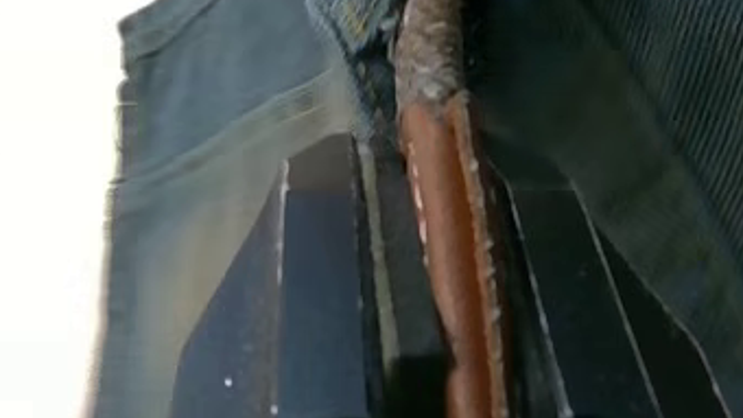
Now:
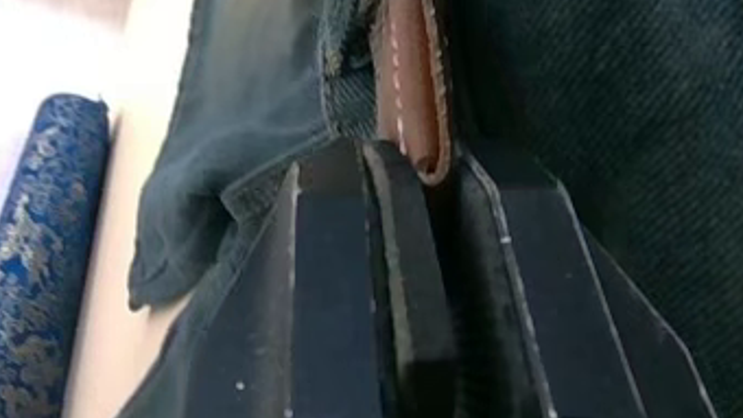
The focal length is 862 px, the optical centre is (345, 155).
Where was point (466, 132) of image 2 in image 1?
on the gripper
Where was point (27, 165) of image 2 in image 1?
out of view
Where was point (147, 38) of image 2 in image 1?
out of view
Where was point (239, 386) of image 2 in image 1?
on the gripper
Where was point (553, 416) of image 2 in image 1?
on the gripper
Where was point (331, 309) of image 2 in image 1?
on the gripper
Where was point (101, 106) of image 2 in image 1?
out of view
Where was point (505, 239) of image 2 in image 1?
on the gripper
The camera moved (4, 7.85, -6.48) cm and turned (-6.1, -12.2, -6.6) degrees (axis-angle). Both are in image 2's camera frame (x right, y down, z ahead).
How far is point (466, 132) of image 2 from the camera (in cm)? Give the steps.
Match in image 1: it moves with the camera, so can't triangulate
Estimated depth ~ 9.0 cm
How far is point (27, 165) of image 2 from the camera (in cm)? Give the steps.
Match in image 1: out of view, so can't triangulate
Estimated depth ~ 62.7 cm
